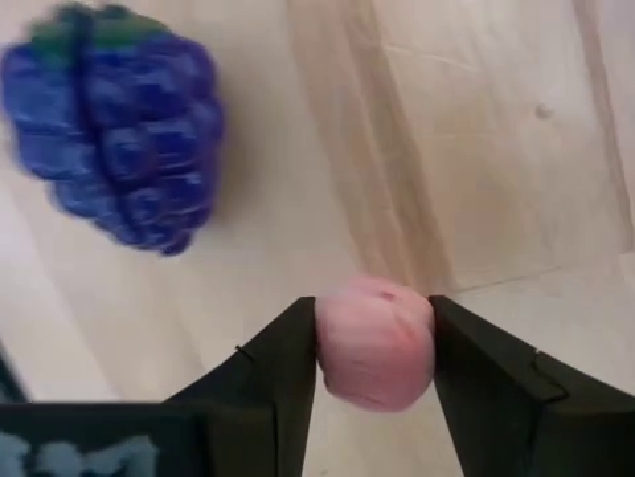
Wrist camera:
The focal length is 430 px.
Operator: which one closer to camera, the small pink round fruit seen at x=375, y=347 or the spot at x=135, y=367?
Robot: the small pink round fruit seen at x=375, y=347
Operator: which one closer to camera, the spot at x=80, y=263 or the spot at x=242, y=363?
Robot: the spot at x=242, y=363
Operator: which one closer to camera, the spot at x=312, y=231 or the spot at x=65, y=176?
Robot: the spot at x=65, y=176
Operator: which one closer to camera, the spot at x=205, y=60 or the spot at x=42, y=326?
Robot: the spot at x=205, y=60
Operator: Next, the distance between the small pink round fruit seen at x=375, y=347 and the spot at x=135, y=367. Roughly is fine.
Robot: 12 cm
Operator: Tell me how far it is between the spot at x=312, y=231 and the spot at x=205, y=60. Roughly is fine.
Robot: 5 cm
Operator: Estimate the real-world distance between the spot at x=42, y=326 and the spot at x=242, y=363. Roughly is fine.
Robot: 14 cm
